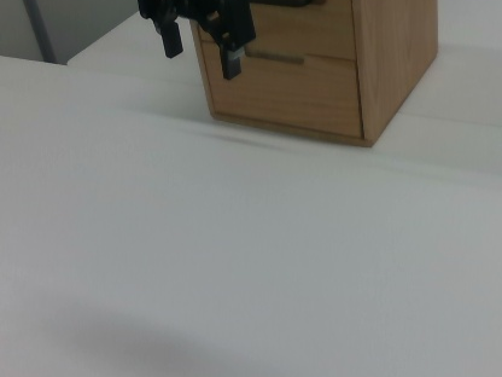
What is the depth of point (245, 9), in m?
0.734
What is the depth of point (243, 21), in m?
0.734
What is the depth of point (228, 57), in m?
0.766
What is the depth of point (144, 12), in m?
0.815
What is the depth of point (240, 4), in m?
0.727
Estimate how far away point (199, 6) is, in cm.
74.7
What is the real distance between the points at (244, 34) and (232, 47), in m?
0.020
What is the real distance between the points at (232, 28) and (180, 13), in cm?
7.7
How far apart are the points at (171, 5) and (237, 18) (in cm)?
8.7
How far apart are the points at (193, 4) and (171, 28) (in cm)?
8.5
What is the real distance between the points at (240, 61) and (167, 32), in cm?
10.1
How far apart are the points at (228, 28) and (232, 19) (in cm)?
1.3
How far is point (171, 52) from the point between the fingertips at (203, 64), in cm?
4.4
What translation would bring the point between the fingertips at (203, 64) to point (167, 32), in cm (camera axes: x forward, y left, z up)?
0.2, 4.1, 3.6
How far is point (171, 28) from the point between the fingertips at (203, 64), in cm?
5.5
